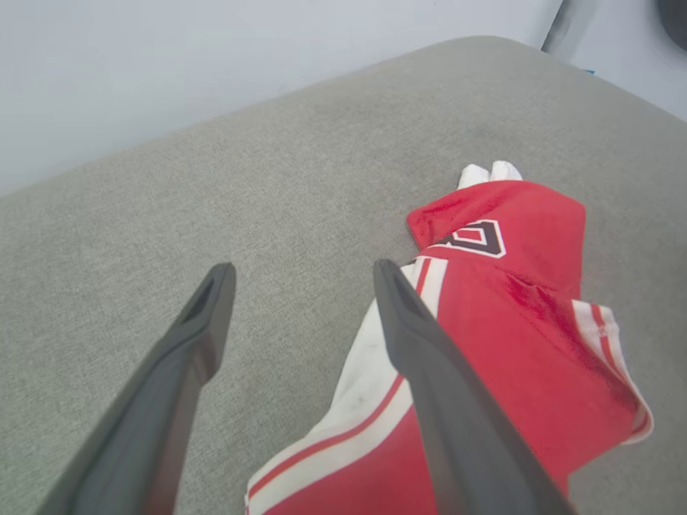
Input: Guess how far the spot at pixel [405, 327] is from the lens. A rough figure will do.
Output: 8 centimeters
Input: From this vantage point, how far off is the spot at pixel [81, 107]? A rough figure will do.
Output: 43 centimeters
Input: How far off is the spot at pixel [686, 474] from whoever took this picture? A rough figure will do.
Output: 21 centimeters
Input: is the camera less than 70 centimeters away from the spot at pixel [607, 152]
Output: Yes
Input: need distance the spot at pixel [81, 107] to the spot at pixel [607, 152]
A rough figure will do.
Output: 63 centimeters
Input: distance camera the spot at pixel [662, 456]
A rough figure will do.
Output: 21 centimeters
